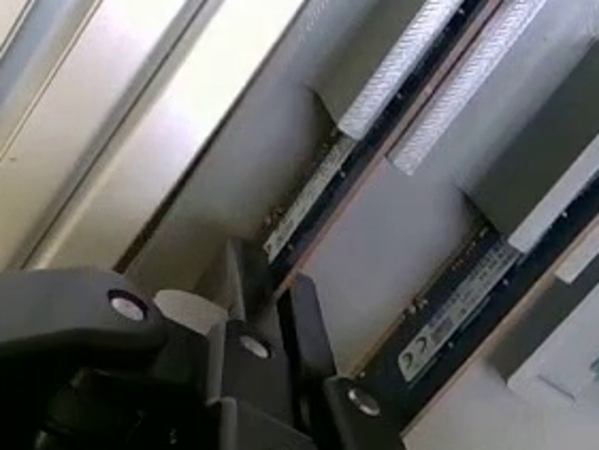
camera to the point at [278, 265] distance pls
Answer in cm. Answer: 15.3 cm
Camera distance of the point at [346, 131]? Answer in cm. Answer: 13.4 cm
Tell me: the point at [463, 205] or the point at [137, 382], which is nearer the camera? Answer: the point at [137, 382]
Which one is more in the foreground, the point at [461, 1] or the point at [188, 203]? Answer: the point at [461, 1]
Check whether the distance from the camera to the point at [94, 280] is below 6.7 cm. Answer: nope
